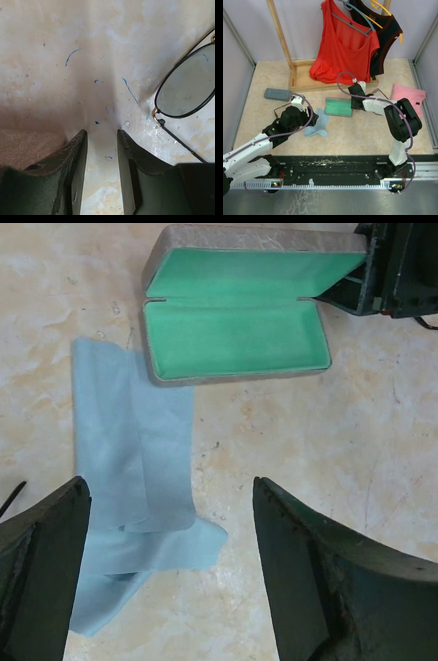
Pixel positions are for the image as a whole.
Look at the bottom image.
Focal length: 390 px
do i go right to grab the open case near (239, 337)? (yes/no)
yes
Would the hand remain short of the open case near (239, 337) following a 300 millimetres forward move along its axis? (yes/no)
no
